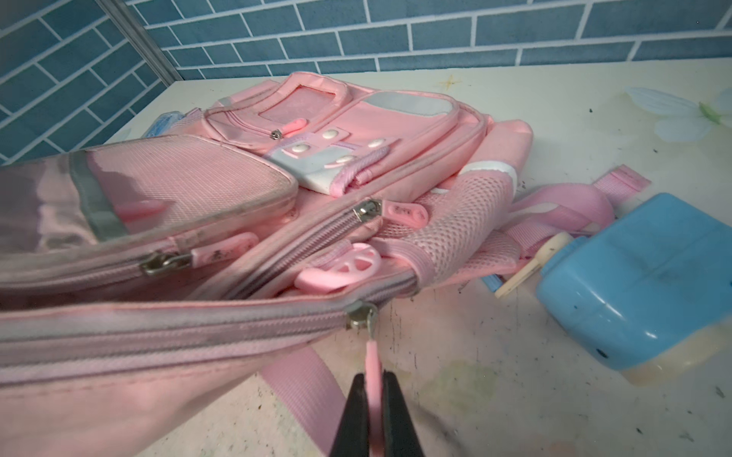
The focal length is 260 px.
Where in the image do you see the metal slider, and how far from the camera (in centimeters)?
[360, 314], 9.4 centimeters

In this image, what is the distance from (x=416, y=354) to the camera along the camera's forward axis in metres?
0.188

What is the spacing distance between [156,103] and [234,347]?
0.737 metres

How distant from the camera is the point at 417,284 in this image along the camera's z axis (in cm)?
11.2

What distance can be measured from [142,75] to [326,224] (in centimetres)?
80.2

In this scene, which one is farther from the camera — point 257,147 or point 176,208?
point 257,147

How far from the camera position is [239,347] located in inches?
3.15

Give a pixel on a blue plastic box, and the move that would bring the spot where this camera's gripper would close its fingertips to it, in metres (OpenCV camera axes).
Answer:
(641,285), offset (0.137, -0.029, 0.036)

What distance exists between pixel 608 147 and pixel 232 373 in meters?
0.336

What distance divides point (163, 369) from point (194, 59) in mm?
761

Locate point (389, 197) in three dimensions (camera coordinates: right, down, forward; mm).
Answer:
(10, -23, 150)

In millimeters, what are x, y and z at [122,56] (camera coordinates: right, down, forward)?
(-560, -384, 577)

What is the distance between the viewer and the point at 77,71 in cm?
52.2

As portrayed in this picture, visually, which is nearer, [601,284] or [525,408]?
[601,284]

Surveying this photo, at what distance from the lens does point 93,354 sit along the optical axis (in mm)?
68

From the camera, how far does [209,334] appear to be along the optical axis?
77 millimetres

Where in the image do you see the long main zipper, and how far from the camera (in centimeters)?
(198, 320), 7.7 centimeters

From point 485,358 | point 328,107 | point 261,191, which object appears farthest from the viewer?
point 328,107

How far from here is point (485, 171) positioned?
0.157 m

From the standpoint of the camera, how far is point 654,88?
0.268 metres
